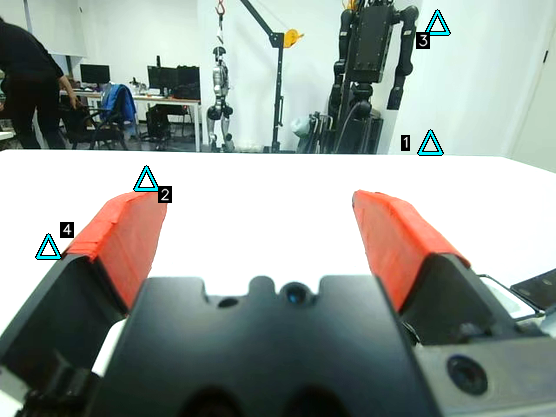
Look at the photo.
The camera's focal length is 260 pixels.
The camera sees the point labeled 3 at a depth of 205.7 cm.
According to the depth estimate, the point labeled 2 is 46.4 cm from the camera.
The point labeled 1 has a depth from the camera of 247.0 cm.
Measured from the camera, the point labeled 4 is 25.5 cm away.
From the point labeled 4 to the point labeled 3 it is 291.2 cm.
